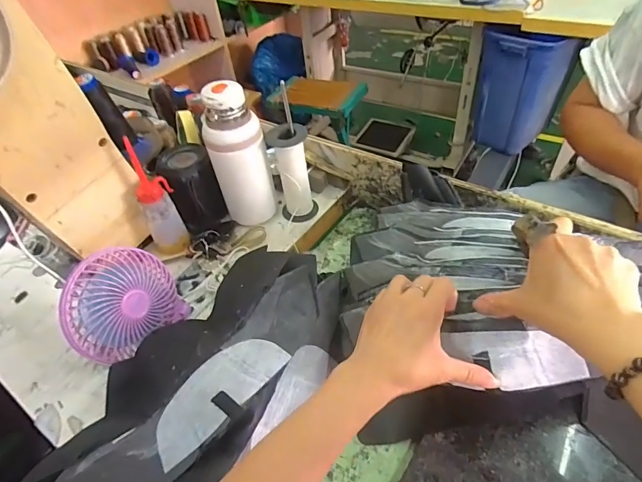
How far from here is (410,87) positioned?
1949 mm

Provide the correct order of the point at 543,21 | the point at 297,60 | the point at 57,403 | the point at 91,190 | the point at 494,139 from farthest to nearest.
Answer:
the point at 297,60
the point at 494,139
the point at 543,21
the point at 91,190
the point at 57,403

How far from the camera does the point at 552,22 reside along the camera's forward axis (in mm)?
1214

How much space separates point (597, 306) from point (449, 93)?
5.998ft

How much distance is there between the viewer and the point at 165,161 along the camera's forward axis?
591 mm

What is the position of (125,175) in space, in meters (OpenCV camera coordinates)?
(-0.270, -0.090, 0.541)

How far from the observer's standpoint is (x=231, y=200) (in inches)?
24.24

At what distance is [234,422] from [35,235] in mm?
532

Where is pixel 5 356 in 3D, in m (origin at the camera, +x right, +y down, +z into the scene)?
(-0.413, 0.151, 0.506)

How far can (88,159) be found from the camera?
0.489m

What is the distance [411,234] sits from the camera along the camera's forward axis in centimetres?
49.1

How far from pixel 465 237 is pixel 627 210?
0.506m

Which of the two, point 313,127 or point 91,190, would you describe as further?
point 313,127

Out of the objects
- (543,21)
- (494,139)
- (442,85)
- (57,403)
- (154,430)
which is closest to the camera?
(154,430)

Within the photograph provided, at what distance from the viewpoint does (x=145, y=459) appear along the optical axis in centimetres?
36.1

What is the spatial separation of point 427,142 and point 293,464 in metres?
2.074

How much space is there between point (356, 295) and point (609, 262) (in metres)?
0.267

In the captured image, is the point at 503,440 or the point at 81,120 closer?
the point at 503,440

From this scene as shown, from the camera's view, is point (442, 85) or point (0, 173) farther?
point (442, 85)

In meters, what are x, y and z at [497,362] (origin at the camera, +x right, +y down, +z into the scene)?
(0.160, 0.110, 0.344)

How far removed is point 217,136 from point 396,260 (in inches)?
11.30

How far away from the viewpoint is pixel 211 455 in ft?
1.190

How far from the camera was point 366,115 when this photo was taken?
241.9 centimetres
